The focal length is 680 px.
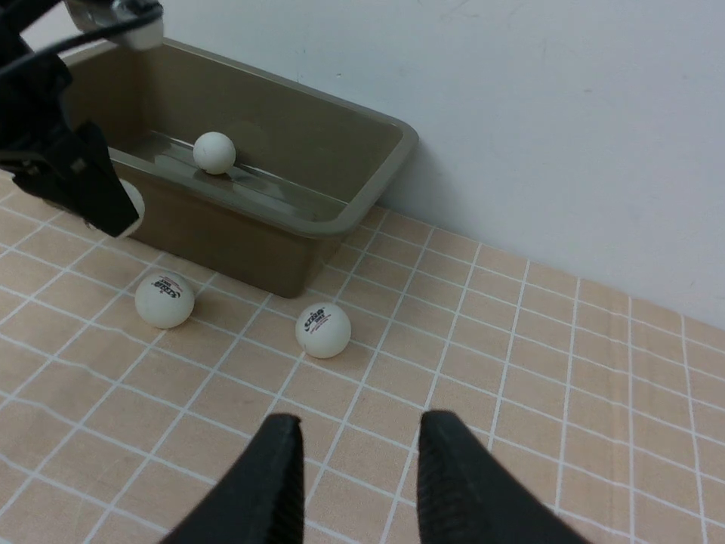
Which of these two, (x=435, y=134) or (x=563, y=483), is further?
(x=435, y=134)

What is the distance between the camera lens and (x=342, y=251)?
61.2 centimetres

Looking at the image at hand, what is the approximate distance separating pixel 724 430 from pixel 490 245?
0.25m

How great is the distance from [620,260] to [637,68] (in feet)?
0.58

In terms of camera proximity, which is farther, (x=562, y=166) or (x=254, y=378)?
(x=562, y=166)

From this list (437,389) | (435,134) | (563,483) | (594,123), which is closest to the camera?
(563,483)

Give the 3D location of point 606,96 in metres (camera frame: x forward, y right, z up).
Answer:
(0.573, 0.199, 0.144)

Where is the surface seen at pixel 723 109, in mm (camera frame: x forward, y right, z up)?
(549, 281, 127)

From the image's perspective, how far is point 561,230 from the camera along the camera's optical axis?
0.65 m

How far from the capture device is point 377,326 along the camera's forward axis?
0.54 meters

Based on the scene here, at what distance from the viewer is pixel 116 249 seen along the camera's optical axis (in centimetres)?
54.5

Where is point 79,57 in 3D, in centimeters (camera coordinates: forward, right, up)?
(60.0, -24.8, 18.9)

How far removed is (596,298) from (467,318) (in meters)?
0.14

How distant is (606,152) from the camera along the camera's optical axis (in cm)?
59.6

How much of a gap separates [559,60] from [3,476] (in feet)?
1.64

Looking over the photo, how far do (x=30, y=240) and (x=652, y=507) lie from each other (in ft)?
1.61

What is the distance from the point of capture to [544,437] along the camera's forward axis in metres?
0.48

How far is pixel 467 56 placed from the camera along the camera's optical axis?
1.945ft

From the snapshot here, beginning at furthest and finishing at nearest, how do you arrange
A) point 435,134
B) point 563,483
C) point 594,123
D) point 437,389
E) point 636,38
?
point 435,134 → point 594,123 → point 636,38 → point 437,389 → point 563,483

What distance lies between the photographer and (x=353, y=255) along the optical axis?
0.61m

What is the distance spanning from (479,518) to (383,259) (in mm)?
535

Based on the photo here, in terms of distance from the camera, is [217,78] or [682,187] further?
[217,78]

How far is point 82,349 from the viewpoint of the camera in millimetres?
455
